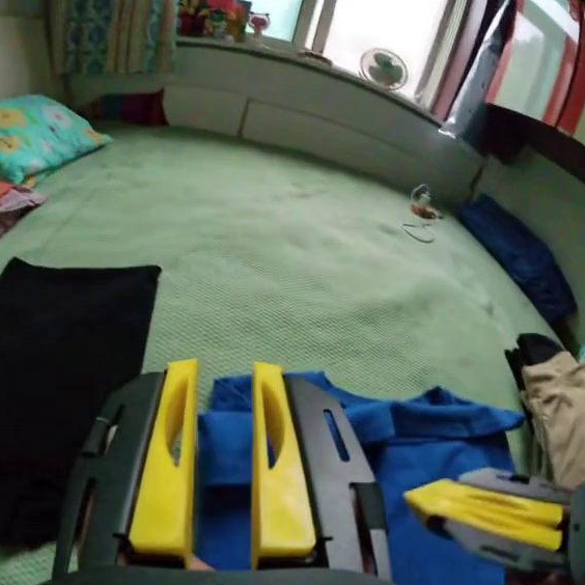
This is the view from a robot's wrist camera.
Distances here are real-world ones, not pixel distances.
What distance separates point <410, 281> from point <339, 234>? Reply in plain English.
0.278 meters

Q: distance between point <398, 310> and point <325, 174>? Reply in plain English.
roughly 1.211 meters

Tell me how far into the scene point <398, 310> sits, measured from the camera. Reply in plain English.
Approximately 0.749 meters.

